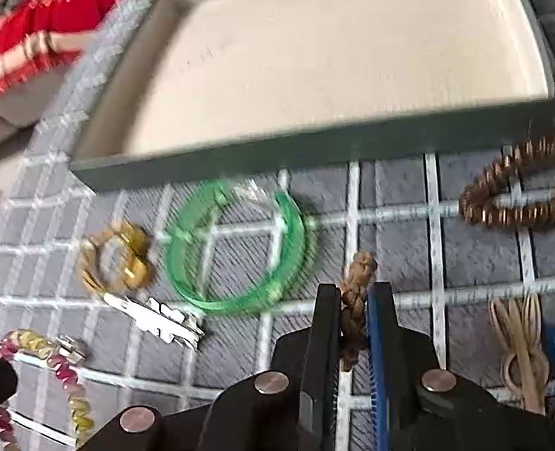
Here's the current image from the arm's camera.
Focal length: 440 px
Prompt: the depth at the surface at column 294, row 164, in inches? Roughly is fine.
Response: about 9 in

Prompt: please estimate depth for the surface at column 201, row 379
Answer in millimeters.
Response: about 198 mm

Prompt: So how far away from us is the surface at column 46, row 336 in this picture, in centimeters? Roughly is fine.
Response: about 26 cm

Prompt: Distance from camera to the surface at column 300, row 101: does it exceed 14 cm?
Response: yes

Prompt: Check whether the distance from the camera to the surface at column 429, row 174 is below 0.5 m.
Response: yes

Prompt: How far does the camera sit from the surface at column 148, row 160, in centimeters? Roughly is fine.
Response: about 24 cm

